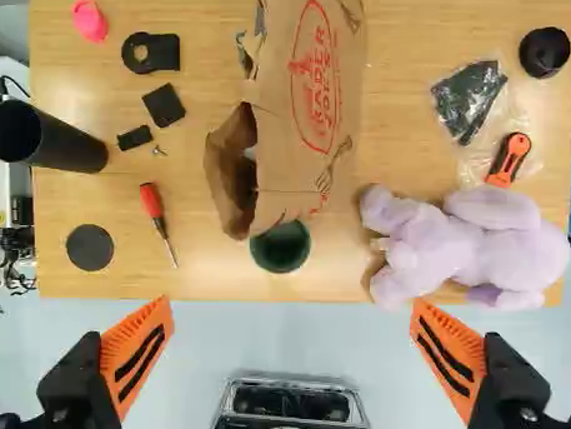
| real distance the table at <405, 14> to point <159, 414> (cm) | 163.1 |
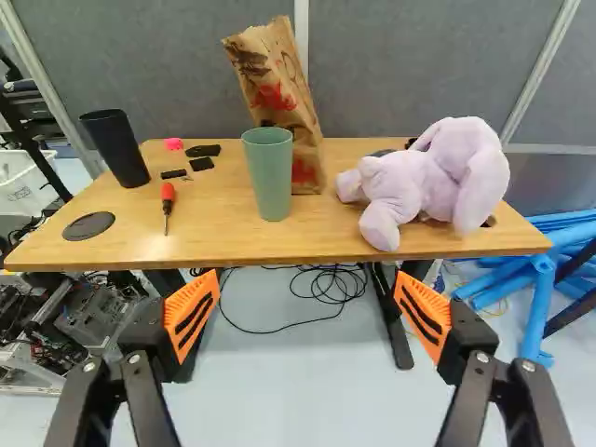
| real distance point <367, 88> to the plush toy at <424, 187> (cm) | 56.9 |
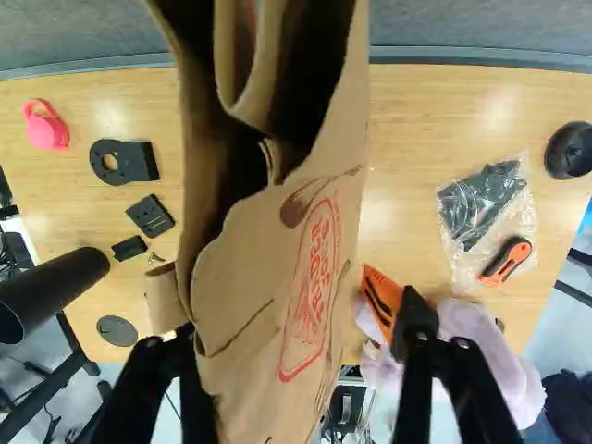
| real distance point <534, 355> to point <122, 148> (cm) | 236.7 |
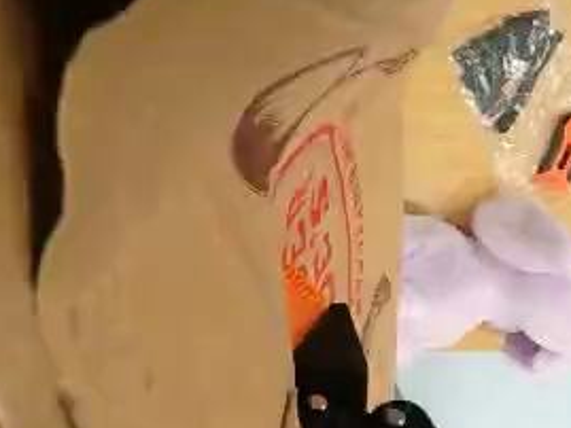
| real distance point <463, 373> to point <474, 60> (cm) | 106.0 |
